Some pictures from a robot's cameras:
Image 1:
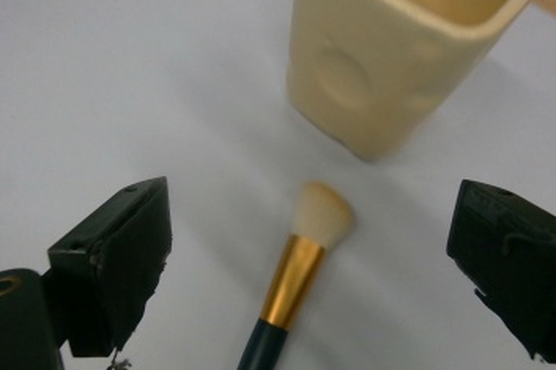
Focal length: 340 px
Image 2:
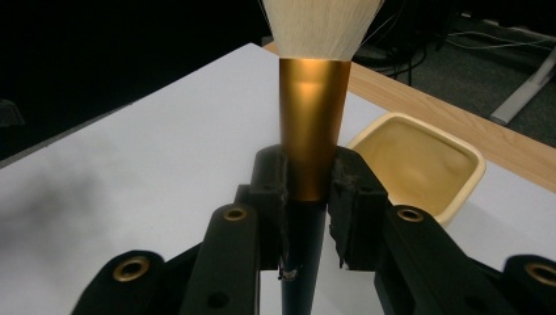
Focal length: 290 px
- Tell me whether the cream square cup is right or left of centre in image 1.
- Right.
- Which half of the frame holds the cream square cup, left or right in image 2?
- Right.
